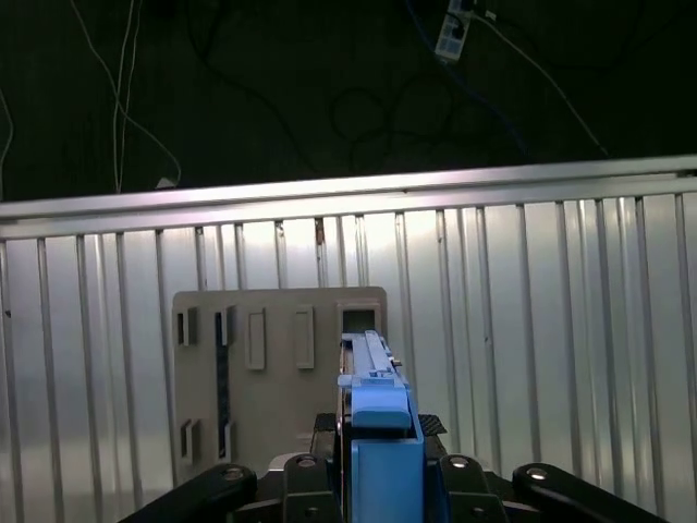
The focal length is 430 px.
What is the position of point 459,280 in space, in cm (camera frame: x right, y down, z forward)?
(11.1, 1.3, 42.7)

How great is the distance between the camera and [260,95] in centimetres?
126.6

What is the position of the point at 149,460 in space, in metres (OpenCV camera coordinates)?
(-0.196, 0.192, 0.426)

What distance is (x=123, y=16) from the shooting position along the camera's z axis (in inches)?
50.16

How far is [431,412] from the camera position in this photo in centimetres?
42.4

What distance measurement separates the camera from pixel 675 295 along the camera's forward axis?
424mm

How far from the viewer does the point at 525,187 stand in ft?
1.397

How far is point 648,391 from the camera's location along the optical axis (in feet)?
1.390

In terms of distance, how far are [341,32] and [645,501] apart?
1283mm

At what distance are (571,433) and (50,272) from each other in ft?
1.780

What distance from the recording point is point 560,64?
49.65 inches

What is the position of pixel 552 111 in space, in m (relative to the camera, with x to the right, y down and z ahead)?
(0.607, -0.460, 1.261)

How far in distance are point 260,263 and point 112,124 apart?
1129mm

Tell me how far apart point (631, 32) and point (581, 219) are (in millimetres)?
1218

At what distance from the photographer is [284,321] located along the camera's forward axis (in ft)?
1.362

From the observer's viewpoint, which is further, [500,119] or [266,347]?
[500,119]

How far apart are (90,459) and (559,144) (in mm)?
1335

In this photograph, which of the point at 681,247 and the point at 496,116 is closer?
the point at 681,247

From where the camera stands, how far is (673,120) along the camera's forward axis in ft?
4.134

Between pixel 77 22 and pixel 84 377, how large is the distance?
131.6 centimetres

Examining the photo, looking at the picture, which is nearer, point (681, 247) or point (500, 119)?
point (681, 247)
